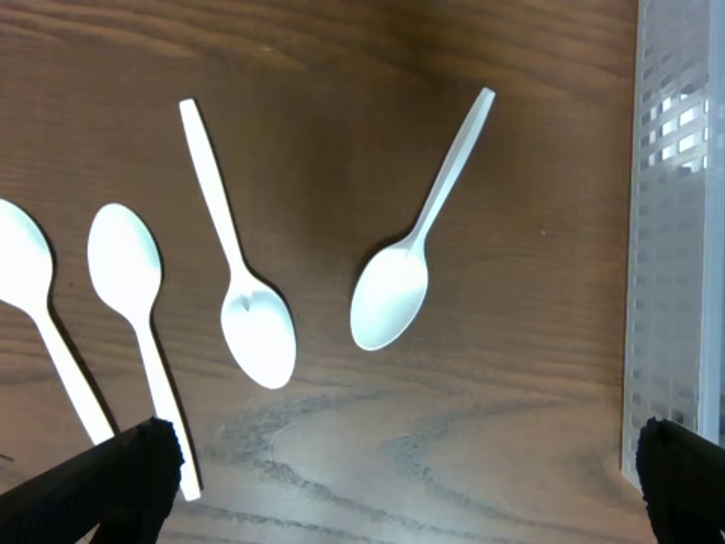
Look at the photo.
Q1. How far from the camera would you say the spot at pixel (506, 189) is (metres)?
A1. 0.287 m

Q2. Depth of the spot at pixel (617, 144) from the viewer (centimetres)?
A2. 28.9 cm

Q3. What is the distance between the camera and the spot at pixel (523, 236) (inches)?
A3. 11.3 in

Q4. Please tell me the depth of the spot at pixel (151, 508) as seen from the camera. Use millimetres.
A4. 90 mm

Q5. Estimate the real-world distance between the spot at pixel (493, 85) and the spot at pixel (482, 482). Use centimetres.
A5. 23.6 cm

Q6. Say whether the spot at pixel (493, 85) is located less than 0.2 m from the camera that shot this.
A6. nope

